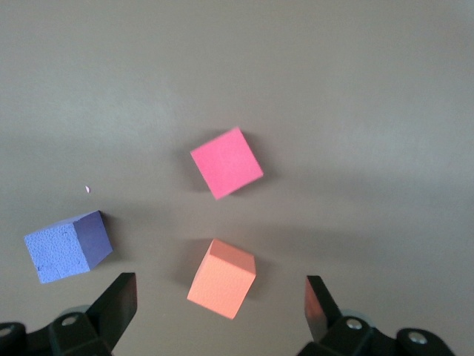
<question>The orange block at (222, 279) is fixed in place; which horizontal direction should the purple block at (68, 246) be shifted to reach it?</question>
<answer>right</answer>
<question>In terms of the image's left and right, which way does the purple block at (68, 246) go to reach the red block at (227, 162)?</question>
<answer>right</answer>
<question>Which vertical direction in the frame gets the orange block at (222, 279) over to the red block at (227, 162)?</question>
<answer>up</answer>
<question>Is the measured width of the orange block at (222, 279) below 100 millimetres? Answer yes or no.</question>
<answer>yes</answer>
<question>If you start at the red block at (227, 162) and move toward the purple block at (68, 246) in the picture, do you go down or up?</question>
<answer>down</answer>
